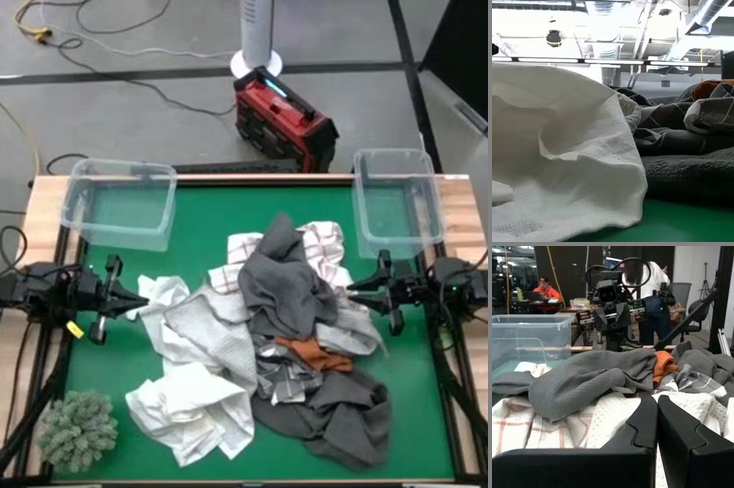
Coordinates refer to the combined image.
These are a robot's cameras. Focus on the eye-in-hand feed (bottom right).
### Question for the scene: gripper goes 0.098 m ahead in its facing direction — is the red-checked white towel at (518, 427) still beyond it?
yes

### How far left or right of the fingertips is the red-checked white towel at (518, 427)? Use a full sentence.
To be in line with the red-checked white towel at (518, 427), the fingertips should slide 0.174 m to the left.

